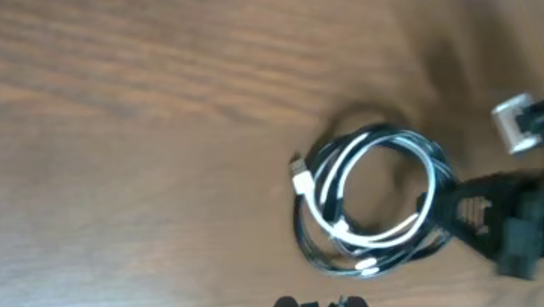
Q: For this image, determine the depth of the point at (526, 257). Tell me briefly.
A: Approximately 33.1 centimeters.
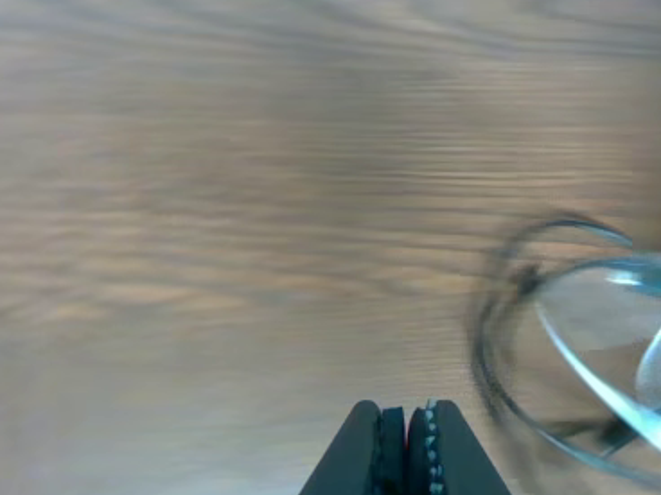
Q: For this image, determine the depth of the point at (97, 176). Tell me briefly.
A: Approximately 41.2 centimeters.
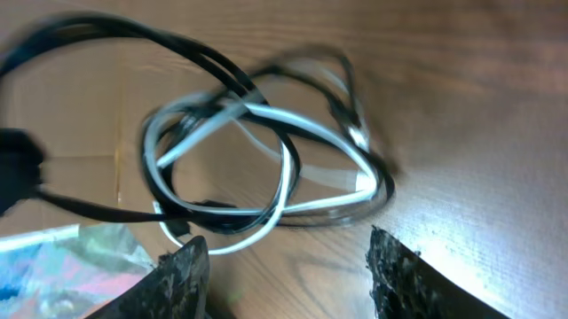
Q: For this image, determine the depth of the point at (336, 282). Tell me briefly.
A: Approximately 30.8 centimeters.
